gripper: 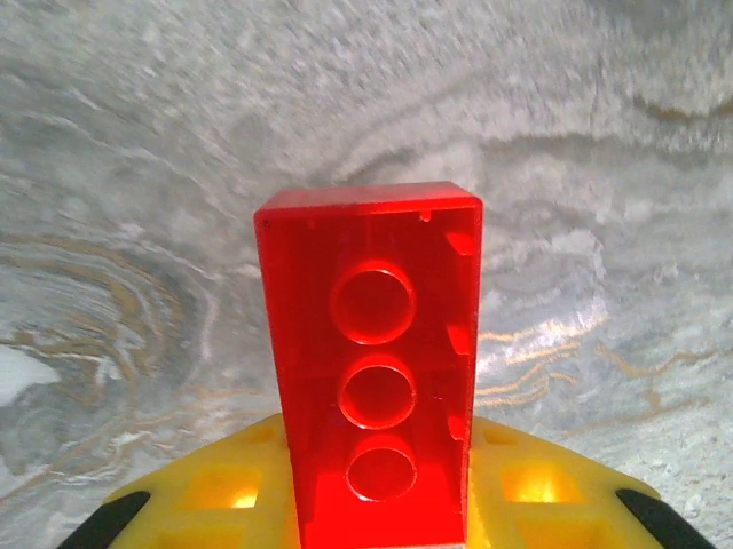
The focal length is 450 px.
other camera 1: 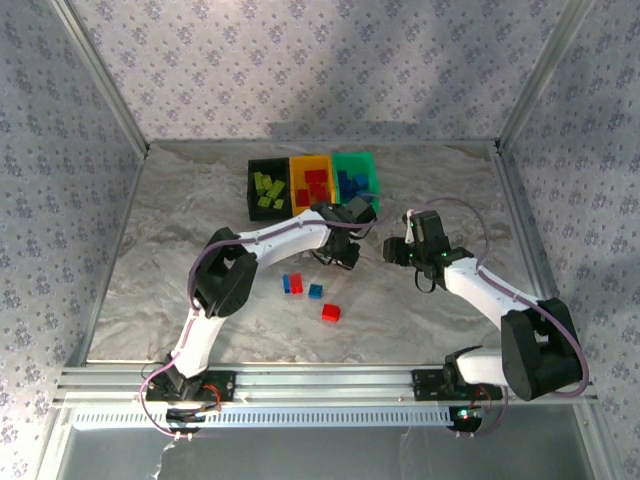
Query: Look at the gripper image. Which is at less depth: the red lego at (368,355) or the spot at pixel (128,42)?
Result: Closer: the red lego at (368,355)
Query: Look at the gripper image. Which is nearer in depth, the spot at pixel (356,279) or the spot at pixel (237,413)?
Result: the spot at pixel (356,279)
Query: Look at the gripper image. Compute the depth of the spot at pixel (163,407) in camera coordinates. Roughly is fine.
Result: It's 13 centimeters away.
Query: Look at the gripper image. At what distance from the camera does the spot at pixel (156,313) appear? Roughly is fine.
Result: It's 13 centimeters away.
